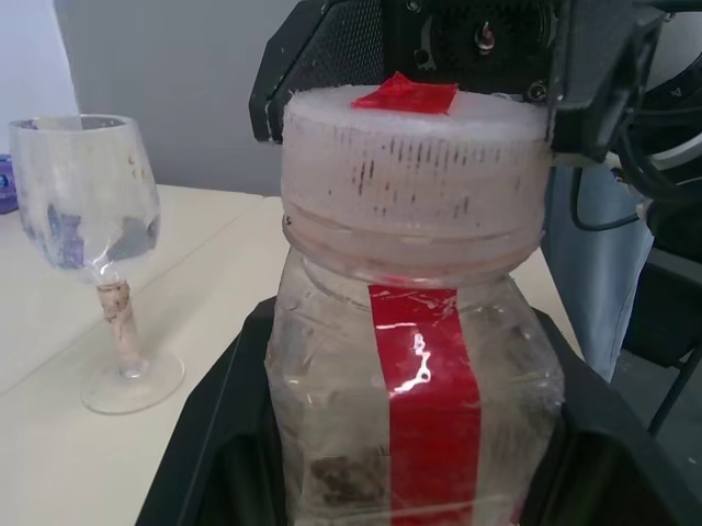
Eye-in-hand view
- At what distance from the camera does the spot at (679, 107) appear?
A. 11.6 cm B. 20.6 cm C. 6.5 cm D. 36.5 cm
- B
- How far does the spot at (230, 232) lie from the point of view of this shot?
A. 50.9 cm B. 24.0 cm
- A
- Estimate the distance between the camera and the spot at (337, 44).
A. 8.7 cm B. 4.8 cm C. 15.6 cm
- A
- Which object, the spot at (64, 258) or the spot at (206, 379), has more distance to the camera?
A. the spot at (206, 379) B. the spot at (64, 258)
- B
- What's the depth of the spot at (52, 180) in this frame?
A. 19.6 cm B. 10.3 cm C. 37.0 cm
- A
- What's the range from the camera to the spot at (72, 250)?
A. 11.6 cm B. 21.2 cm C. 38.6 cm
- B
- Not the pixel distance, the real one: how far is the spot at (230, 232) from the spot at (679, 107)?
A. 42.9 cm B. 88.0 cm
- A
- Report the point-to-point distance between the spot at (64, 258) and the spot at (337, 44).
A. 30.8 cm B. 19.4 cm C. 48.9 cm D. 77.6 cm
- B
